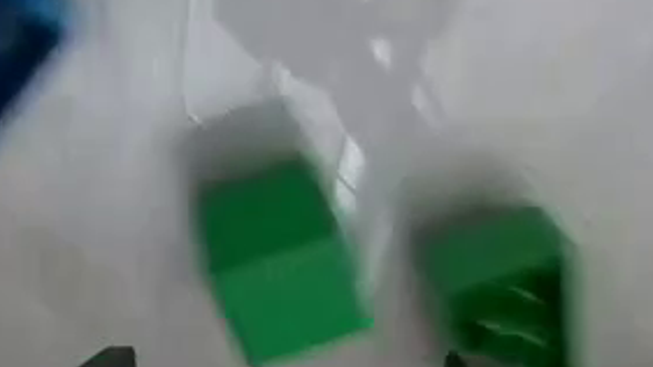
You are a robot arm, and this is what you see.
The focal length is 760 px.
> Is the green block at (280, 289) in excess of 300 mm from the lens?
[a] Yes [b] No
[b] No
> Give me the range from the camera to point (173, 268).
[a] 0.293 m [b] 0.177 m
[b] 0.177 m
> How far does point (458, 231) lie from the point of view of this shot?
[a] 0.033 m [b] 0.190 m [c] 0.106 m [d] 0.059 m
[b] 0.190 m
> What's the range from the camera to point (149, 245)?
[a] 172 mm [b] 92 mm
[a] 172 mm
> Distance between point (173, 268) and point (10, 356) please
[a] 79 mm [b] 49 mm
[b] 49 mm
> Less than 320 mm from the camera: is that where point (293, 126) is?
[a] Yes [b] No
[a] Yes
